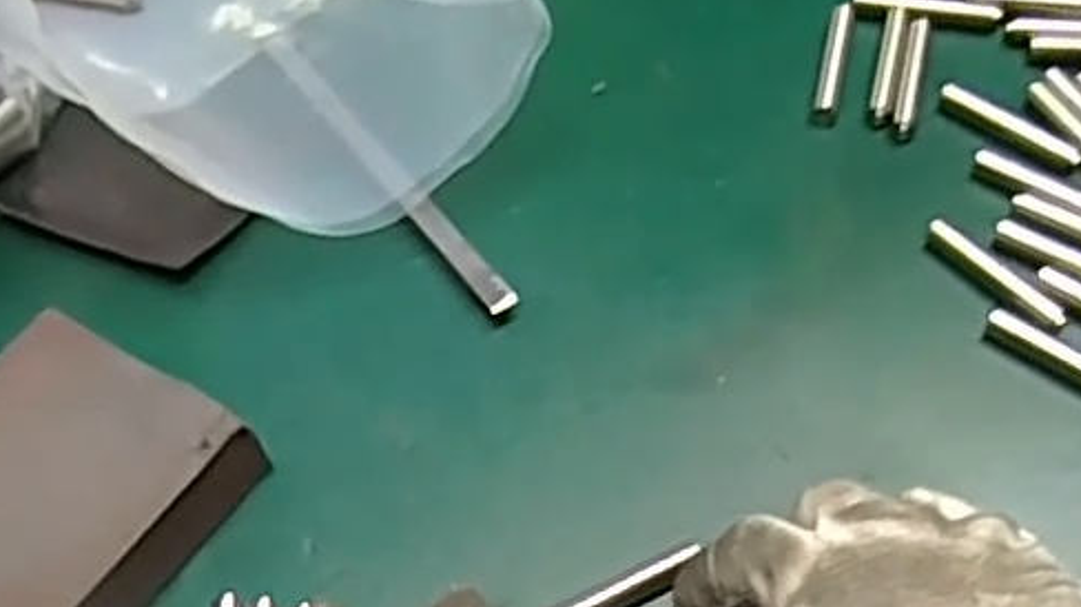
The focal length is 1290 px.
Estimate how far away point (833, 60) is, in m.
0.413
